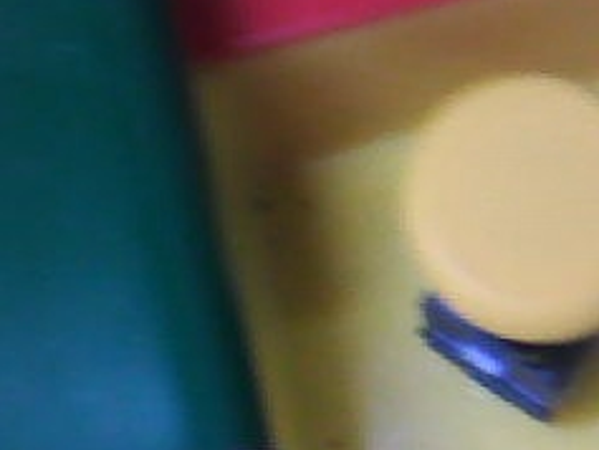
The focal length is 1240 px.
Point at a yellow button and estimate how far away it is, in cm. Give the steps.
Position in the image: (537, 198)
Opposite edges: (508, 76), (561, 339)
Apparent size = √((561 - 508)² + (339 - 76)²) = 268 px
Actual size ≈ 3.9 cm
Distance from the camera = focal length × actual size / apparent size = 1240 × 3.9 / 268 = 18.0 cm
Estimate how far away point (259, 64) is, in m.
0.234
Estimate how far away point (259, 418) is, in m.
0.191
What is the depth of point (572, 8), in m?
0.236
